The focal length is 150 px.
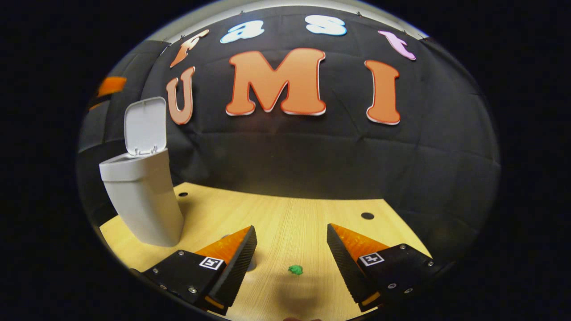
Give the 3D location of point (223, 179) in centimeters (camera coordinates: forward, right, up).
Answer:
(60.0, -28.4, -7.6)

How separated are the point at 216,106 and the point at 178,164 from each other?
43.5cm

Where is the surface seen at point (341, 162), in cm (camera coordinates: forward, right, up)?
(49.0, 20.0, 0.5)

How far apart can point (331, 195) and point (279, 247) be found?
0.336 m

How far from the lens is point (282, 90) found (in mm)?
407

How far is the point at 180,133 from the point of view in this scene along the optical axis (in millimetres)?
542

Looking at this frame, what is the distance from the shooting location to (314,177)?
53.1cm

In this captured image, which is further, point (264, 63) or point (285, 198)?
point (285, 198)

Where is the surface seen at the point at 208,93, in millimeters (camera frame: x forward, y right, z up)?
(450, -310, 323)

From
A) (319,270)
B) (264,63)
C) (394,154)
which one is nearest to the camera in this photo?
(319,270)

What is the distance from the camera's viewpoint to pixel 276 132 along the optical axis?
18.69 inches

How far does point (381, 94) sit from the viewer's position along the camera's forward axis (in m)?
0.364

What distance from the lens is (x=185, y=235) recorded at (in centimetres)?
28.5

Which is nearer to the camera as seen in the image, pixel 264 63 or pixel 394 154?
pixel 264 63

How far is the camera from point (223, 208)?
469mm

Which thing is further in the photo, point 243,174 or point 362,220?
point 243,174

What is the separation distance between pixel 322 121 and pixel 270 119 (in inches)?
6.86

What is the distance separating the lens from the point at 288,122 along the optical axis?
0.456 m

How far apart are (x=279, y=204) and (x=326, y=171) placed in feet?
0.736

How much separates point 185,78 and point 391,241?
100.9 centimetres

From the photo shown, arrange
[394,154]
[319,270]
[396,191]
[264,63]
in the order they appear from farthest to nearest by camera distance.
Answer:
[396,191] > [394,154] > [264,63] > [319,270]

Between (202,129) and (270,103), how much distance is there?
318mm

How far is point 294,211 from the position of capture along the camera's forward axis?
18.58 inches
